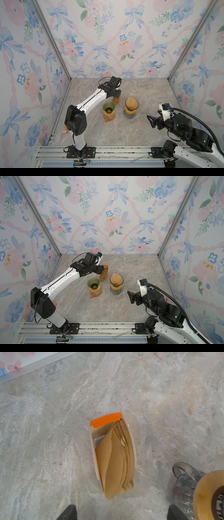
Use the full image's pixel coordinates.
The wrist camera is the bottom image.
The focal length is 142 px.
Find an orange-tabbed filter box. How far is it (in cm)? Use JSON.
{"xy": [106, 420], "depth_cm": 22.9}
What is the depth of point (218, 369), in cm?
40.0
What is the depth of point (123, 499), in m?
0.30
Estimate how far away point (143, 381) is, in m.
0.38
